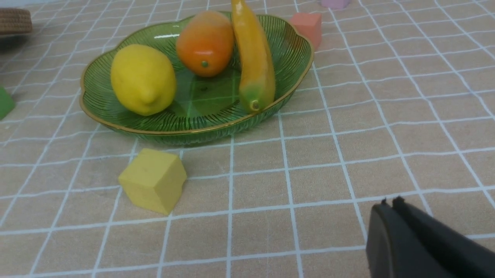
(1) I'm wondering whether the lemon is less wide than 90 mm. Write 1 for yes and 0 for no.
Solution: 1
